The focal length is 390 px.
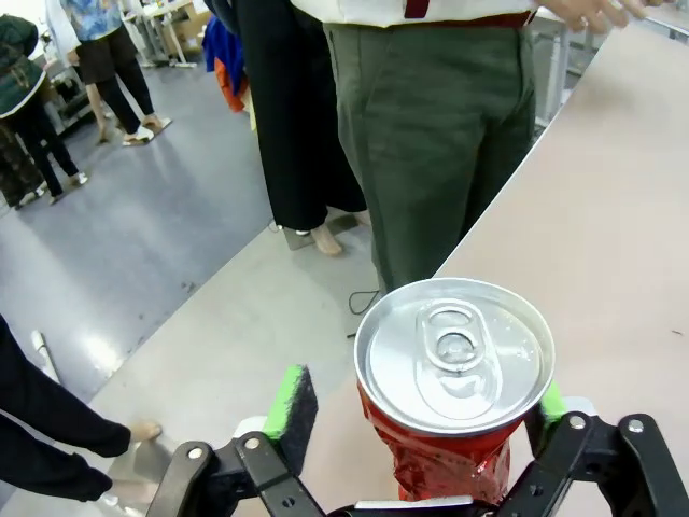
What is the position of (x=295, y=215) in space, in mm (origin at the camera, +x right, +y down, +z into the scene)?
(-166, -164, 1308)

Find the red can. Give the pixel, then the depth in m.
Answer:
(452, 357), 0.091 m

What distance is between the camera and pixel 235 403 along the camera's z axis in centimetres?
111.6

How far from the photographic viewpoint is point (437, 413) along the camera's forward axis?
80 millimetres

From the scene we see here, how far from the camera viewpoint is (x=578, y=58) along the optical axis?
2.322 metres

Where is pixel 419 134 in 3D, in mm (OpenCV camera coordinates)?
(90, -157, 448)

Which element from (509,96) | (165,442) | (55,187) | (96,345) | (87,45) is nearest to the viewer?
(509,96)

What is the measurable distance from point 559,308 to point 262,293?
1239 millimetres

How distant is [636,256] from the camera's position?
0.760 feet

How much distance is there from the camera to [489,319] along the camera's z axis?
98 millimetres

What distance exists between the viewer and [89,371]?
4.138 ft

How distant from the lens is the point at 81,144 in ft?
8.875

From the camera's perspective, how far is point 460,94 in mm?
415

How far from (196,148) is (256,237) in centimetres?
98.1

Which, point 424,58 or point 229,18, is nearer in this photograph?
point 424,58

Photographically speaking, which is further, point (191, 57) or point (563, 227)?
point (191, 57)

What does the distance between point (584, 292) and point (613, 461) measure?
174 millimetres

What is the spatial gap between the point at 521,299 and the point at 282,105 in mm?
1025
